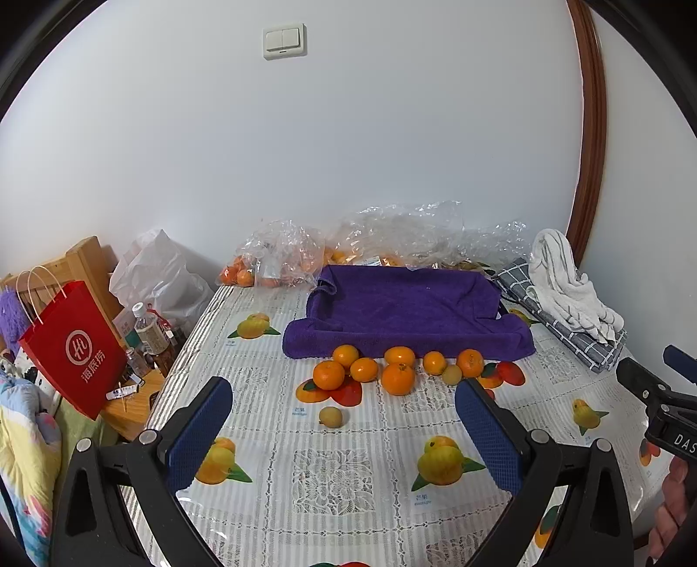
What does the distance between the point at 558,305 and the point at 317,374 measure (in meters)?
0.456

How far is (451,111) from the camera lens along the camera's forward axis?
444 millimetres

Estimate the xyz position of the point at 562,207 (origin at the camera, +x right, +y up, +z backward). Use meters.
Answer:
(0.624, 0.271, -0.547)

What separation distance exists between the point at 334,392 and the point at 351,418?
0.141ft

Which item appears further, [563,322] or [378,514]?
[563,322]

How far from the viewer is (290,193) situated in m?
0.557

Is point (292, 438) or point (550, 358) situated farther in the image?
point (550, 358)

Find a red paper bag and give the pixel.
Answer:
(72, 349)

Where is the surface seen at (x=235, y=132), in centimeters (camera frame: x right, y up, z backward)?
(-24.2, 37.2, -47.0)

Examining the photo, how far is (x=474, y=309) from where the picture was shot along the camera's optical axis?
45.5 cm

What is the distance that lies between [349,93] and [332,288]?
41.0 cm

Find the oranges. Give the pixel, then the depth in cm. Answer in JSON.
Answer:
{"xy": [470, 362], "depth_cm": 32.4}

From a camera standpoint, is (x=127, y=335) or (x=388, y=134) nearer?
(x=388, y=134)

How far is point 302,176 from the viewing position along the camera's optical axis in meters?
0.535

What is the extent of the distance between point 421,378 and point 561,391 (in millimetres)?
229

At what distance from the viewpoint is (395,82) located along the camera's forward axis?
414 millimetres

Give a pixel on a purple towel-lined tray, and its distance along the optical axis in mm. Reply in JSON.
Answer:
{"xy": [405, 312], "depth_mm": 454}

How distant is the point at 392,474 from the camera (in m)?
0.229

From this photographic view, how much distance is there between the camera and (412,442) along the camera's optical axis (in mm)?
261

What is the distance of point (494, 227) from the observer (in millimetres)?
546
